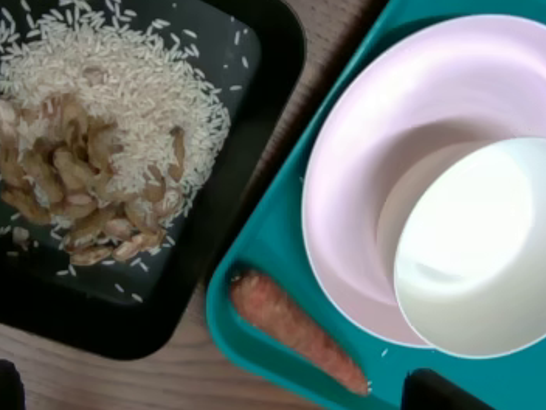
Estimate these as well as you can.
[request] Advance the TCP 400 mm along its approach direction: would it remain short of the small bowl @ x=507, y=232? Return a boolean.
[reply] False
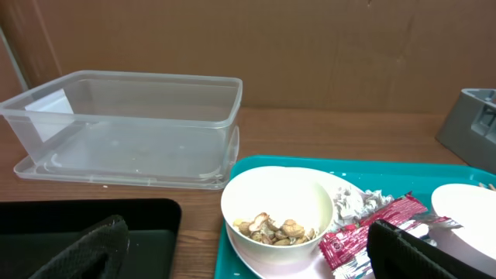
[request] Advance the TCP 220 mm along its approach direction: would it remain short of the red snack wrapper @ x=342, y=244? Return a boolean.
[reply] False
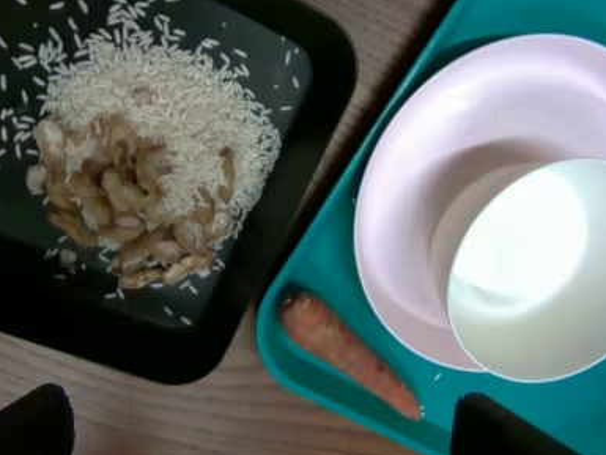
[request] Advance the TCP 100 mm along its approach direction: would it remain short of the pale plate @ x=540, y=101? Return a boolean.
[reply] True
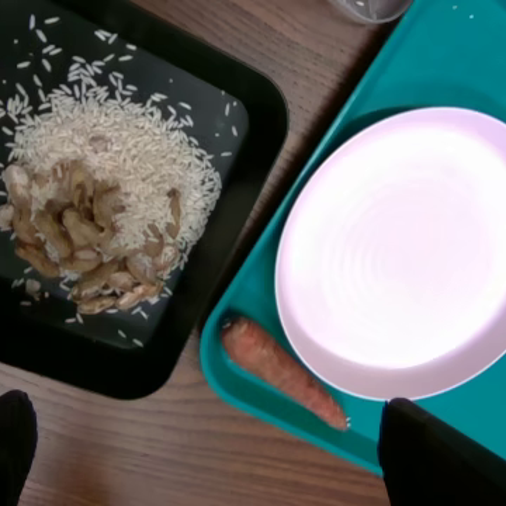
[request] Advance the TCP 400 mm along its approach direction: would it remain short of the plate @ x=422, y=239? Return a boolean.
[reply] False
